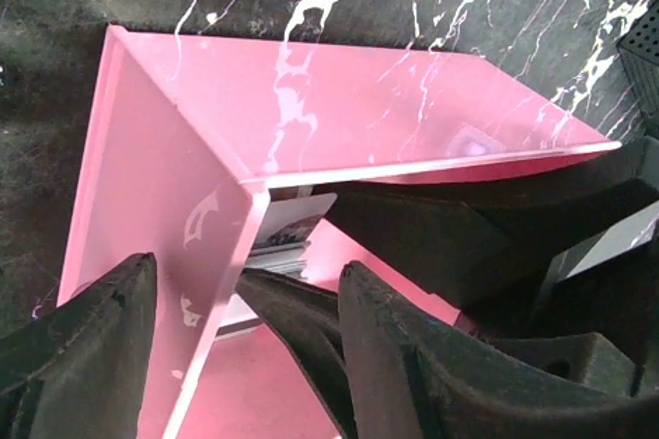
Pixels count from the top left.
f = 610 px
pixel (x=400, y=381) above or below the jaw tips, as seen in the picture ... below
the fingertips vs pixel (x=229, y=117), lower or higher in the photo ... lower
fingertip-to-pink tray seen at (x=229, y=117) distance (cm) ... 3.7
